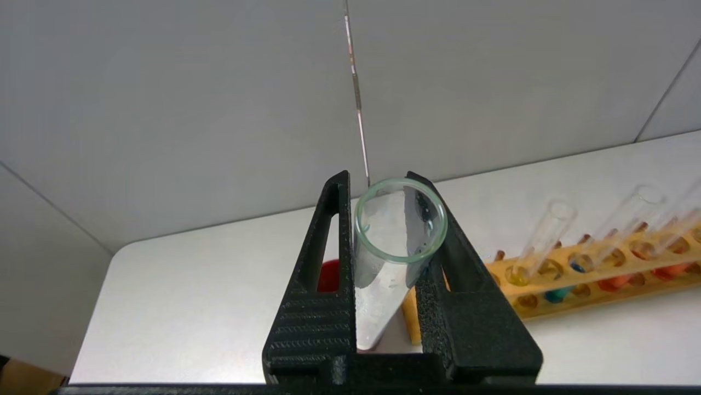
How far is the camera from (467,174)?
518mm

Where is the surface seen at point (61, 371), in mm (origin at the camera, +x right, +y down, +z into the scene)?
(-713, 439, 874)

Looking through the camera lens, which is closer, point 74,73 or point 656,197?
point 74,73

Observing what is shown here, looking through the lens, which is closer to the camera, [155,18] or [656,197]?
[155,18]

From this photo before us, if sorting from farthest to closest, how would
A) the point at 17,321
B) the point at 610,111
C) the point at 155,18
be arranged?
the point at 17,321 → the point at 610,111 → the point at 155,18

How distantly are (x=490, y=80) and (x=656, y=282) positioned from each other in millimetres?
279

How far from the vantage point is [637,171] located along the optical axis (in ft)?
1.581

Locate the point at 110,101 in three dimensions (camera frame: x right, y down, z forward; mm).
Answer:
(-241, -95, 356)

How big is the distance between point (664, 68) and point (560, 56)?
0.147 metres

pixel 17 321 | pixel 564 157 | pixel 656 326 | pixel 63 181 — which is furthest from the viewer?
pixel 17 321

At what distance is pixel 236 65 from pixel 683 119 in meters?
0.600

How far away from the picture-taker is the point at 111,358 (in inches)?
16.29

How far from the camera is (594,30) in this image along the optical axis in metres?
0.370

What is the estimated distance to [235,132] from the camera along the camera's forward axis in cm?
40.7

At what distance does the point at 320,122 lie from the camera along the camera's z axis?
41.2 cm

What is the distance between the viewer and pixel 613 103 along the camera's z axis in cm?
45.0

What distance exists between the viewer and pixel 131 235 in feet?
1.704

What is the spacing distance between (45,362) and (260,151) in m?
0.841

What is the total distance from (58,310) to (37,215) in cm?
28.8

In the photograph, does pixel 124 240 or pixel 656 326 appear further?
pixel 124 240

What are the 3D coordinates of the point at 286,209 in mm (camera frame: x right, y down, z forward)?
(-90, 22, 523)

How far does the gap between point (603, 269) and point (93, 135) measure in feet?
1.739

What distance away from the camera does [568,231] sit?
1.438ft
